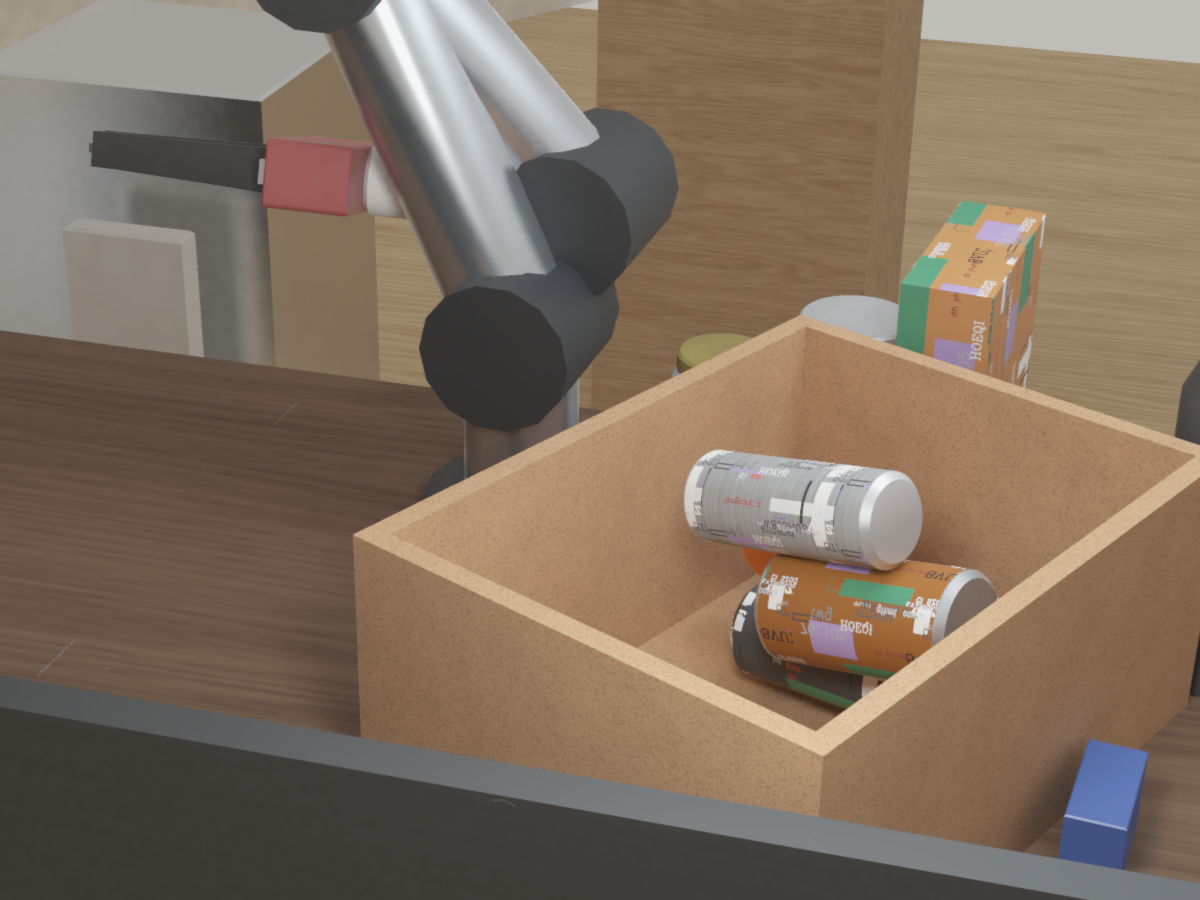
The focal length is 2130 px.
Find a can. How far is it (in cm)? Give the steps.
Location: (804, 508)
Endpoints: (684, 488), (921, 525)
Apparent span = √((921 − 684)² + (525 − 488)²) = 240 px
Actual span ≈ 13.9 cm
Distance from the camera = focal length × actual span / apparent span = 2130 × 13.9 / 240 = 123.4 cm
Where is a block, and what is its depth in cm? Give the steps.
Location: (1104, 806)
Endpoints: (1070, 798), (1138, 812)
Apparent span = √((1138 − 1070)² + (812 − 798)²) = 69 px
Actual span ≈ 3.5 cm
Distance from the camera = focal length × actual span / apparent span = 2130 × 3.5 / 69 = 108.0 cm
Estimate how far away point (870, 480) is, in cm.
112.1
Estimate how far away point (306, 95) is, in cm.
251.4
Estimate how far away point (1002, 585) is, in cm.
133.7
